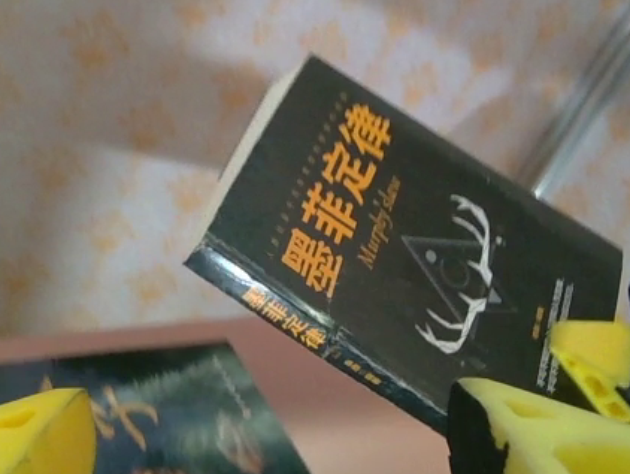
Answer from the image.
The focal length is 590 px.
[request] From this vantage point, how far off is the spot at column 102, row 450?
[reply] About 261 millimetres.
[request] What's the spatial distance between the spot at column 327, row 157 and the spot at column 491, row 198?
[reply] About 96 millimetres.
[request] Is the gap between the camera and the spot at column 17, row 423 smaller than 160 millimetres? True or false?
[reply] True.
[request] Give me the range from the camera to the spot at column 291, row 467.
[reply] About 309 millimetres.
[request] Estimate depth: the spot at column 491, row 198.
[reply] About 316 millimetres.
